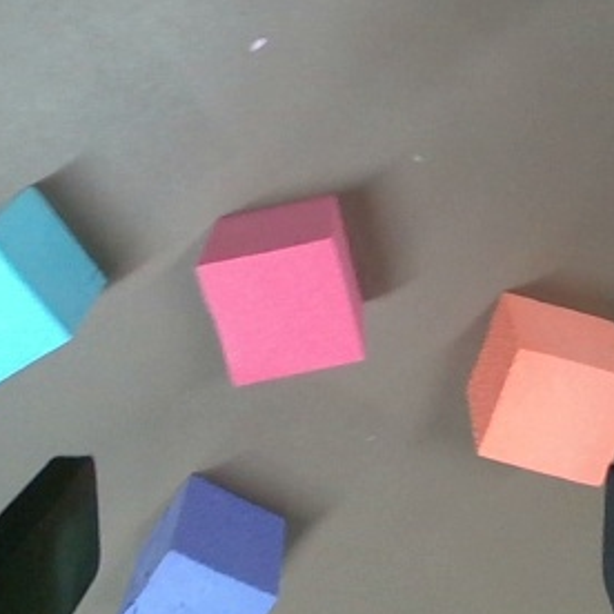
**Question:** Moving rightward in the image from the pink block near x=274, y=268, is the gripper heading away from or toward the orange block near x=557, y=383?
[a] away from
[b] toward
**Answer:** b

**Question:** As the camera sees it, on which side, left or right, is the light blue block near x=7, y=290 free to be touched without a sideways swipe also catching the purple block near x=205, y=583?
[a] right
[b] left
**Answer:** b

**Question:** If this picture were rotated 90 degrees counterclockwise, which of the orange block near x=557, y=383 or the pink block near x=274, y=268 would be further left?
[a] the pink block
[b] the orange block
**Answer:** a

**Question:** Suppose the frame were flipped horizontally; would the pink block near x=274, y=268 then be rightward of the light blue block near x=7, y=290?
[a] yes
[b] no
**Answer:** b

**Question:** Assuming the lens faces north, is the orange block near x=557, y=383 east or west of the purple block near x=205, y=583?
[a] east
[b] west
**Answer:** a

